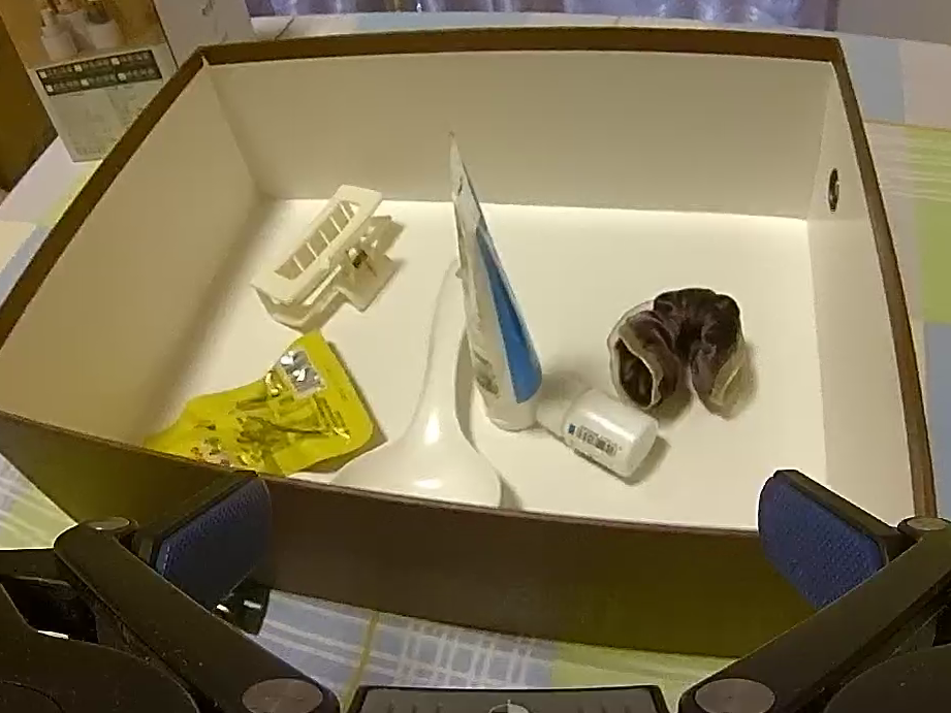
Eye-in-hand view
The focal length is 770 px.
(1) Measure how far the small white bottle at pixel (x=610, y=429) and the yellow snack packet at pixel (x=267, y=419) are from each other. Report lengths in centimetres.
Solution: roughly 16 cm
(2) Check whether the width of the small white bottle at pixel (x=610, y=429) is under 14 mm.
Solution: No.
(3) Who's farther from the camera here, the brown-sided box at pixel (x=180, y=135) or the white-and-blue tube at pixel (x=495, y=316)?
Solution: It's the brown-sided box.
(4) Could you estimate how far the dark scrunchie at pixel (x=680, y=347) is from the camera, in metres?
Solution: It's roughly 0.34 m from the lens.
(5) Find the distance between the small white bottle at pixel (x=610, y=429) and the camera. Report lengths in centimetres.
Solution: Approximately 31 cm.
